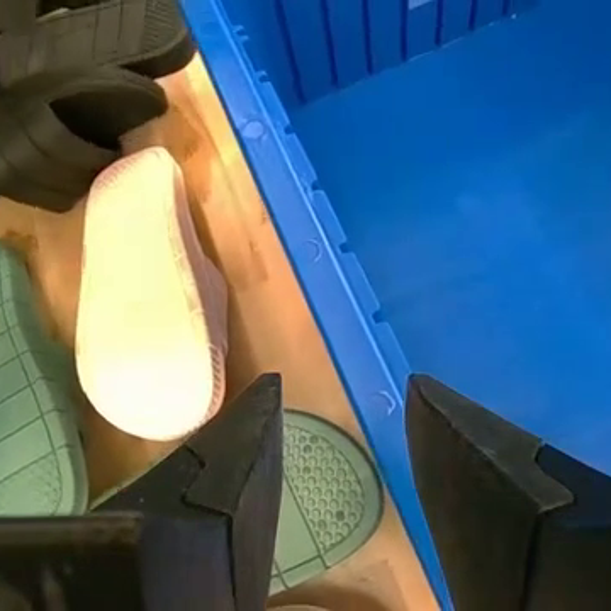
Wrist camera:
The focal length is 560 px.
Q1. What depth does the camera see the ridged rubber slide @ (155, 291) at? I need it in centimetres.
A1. 37.2 centimetres

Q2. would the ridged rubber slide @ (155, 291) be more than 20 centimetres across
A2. no

